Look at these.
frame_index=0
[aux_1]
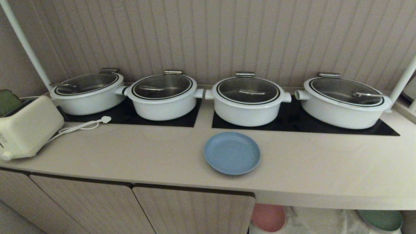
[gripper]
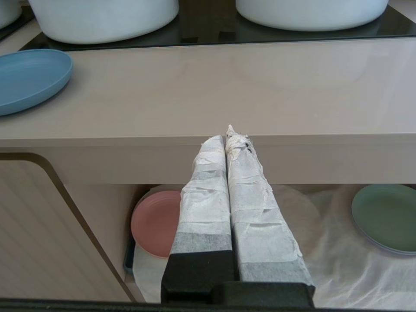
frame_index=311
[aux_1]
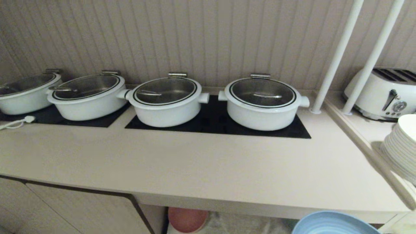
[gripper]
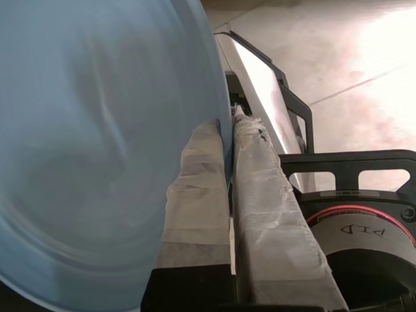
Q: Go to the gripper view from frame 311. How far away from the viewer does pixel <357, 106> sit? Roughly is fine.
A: 104 centimetres
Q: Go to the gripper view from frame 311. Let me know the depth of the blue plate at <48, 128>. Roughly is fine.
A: 21 centimetres
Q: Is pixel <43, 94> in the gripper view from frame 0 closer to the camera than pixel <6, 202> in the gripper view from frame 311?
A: Nope
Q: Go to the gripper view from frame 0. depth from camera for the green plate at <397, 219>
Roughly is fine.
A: 72 centimetres
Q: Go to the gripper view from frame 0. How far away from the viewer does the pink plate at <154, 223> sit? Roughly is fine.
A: 75 centimetres
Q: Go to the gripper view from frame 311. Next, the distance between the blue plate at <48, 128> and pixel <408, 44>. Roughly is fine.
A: 102 centimetres
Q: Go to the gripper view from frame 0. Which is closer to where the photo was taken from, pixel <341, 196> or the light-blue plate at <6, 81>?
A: The light-blue plate at <6, 81>
